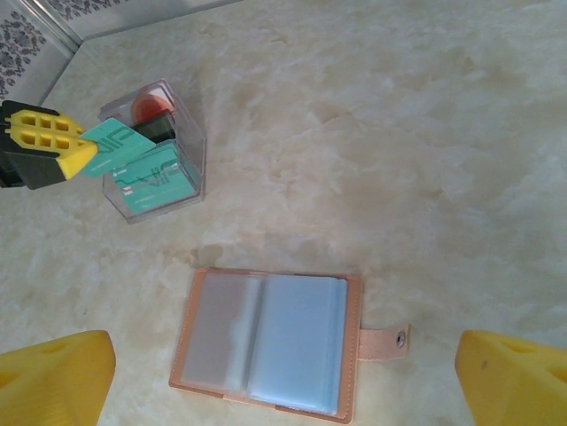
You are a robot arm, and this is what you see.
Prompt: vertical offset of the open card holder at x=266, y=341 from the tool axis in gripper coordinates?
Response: Down: 13.6cm

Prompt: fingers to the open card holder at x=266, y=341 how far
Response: Approx. 19.4cm

